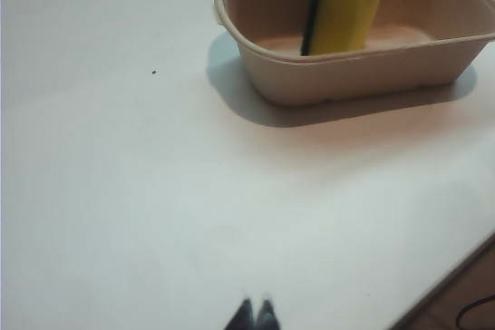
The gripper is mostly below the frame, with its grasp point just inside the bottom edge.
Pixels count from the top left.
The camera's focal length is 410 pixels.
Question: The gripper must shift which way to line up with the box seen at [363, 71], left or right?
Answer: right

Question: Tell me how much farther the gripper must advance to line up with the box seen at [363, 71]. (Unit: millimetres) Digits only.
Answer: 175

